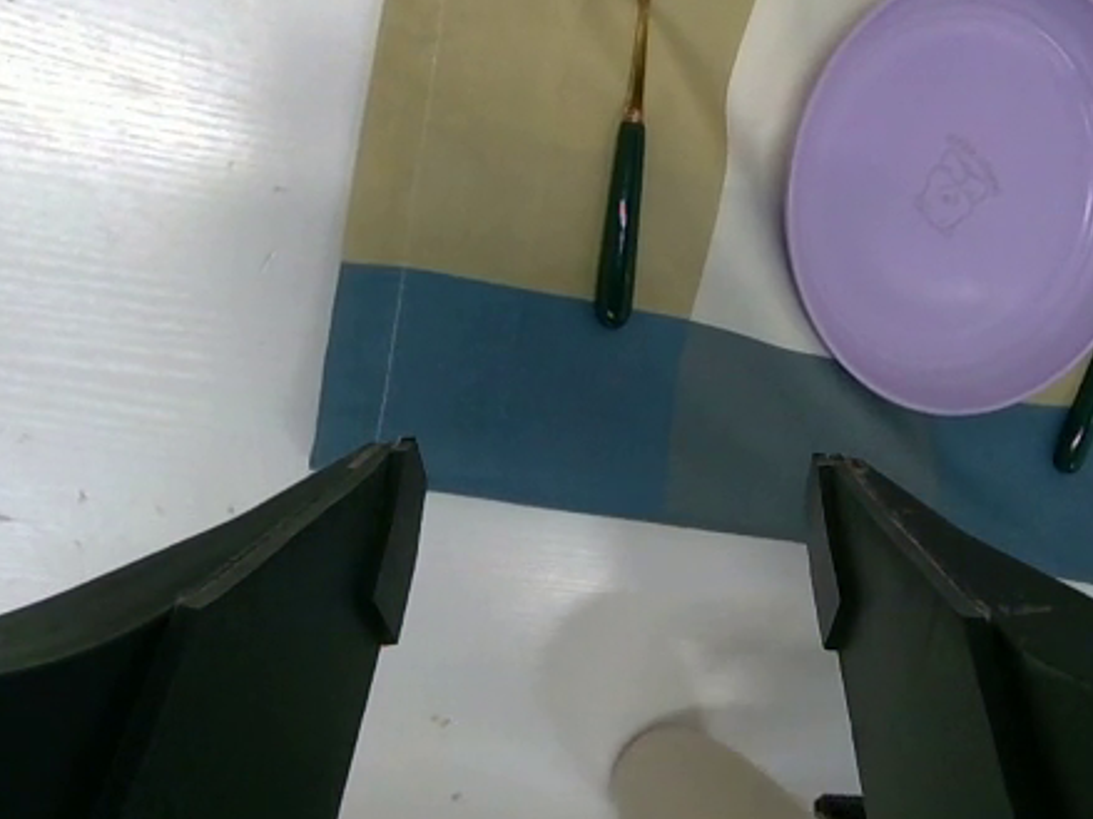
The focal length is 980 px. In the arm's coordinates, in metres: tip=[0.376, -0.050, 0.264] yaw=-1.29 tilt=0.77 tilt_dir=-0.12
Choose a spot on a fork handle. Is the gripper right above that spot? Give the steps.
Fork handle: at (623, 222)
Going straight down, the gripper lands at: (406, 291)
Gap right in the image ≈ 0.085 m
Gap up in the image ≈ 0.025 m
Image right, in the arm's axes = (cos(yaw), sin(yaw)) = (cos(-1.29), sin(-1.29)) = (0.277, -0.961)
Image up, in the arm's axes = (-sin(yaw), cos(yaw)) = (0.961, 0.277)
Move = gap right × image right + gap up × image up = 0.085 × (0.277, -0.961) + 0.025 × (0.961, 0.277) = (0.048, -0.075) m
New position = tip + move = (0.376, -0.050) + (0.048, -0.075) = (0.424, -0.125) m
Length of the move = √(0.048² + (-0.075)²) = 0.089 m
Lined up (within 0.02 m)? 0.089 ≥ 0.02, so no
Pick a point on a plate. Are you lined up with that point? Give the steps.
Plate: at (977, 165)
Going straight down, the gripper lands at: (406, 291)
Gap right in the image ≈ 0.258 m
Gap up in the image ≈ 0.050 m
Image right, in the arm's axes = (cos(yaw), sin(yaw)) = (cos(-1.29), sin(-1.29)) = (0.277, -0.961)
Image up, in the arm's axes = (-sin(yaw), cos(yaw)) = (0.961, 0.277)
Move = gap right × image right + gap up × image up = 0.258 × (0.277, -0.961) + 0.050 × (0.961, 0.277) = (0.120, -0.234) m
New position = tip + move = (0.376, -0.050) + (0.120, -0.234) = (0.496, -0.284) m
Length of the move = √(0.120² + (-0.234)²) = 0.263 m
Lined up (within 0.02 m)? 0.263 ≥ 0.02, so no
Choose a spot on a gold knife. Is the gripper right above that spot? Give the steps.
Gold knife: at (1086, 409)
Going straight down, the gripper lands at: (406, 291)
Gap right in the image ≈ 0.337 m
Gap up in the image ≈ -0.071 m
Image right, in the arm's axes = (cos(yaw), sin(yaw)) = (cos(-1.29), sin(-1.29)) = (0.277, -0.961)
Image up, in the arm's axes = (-sin(yaw), cos(yaw)) = (0.961, 0.277)
Move = gap right × image right + gap up × image up = 0.337 × (0.277, -0.961) + (-0.071) × (0.961, 0.277) = (0.025, -0.344) m
New position = tip + move = (0.376, -0.050) + (0.025, -0.344) = (0.401, -0.394) m
Length of the move = √(0.025² + (-0.344)²) = 0.345 m
Lined up (within 0.02 m)? 0.345 ≥ 0.02, so no
